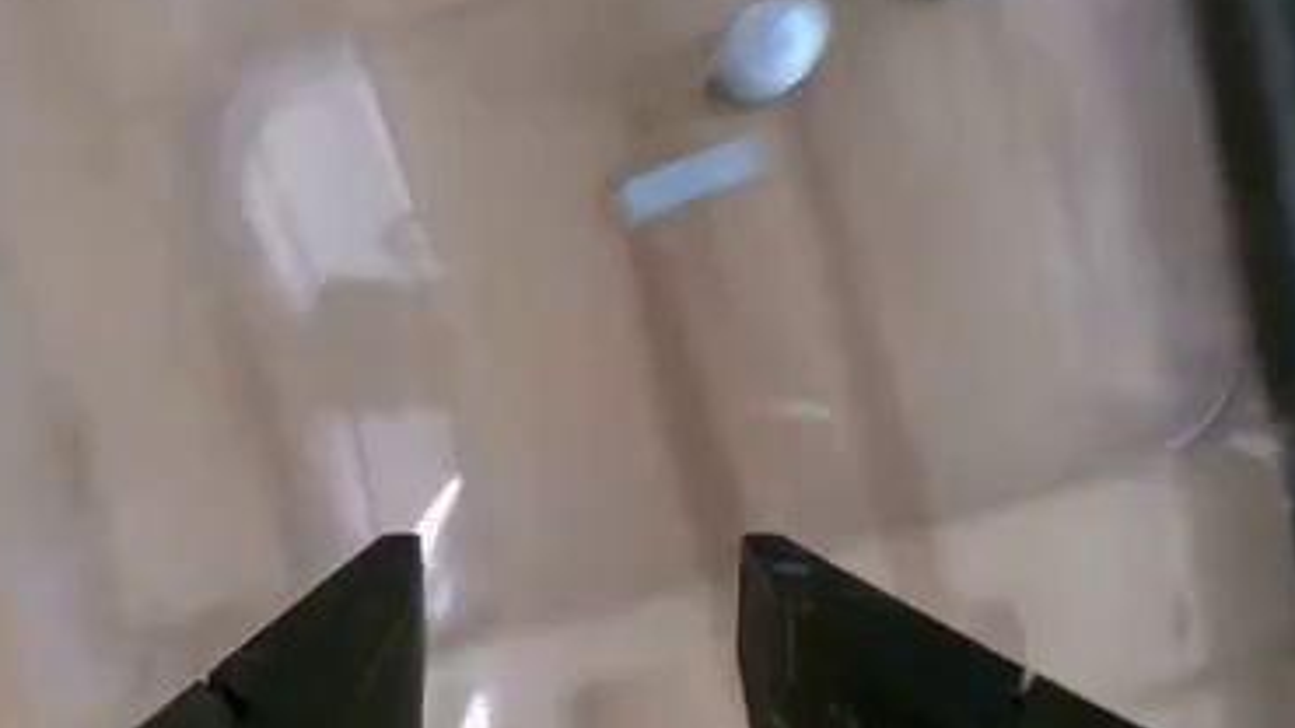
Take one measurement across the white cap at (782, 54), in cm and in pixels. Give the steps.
Actual span ≈ 1.8 cm
Endpoints: (740, 12), (807, 79)
Span in the image = sqrt((807 - 740)^2 + (79 - 12)^2) = 95 px
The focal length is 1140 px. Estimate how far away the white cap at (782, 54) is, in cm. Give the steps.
Distance = focal length * actual span / span in the image = 1140 * 1.8 / 95 = 21.6 cm
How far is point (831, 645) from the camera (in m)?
0.08
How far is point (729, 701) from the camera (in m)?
0.28
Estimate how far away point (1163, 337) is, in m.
0.26
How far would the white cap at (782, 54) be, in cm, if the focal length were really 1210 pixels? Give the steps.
Distance = focal length * actual span / span in the image = 1210 * 1.8 / 95 = 22.9 cm
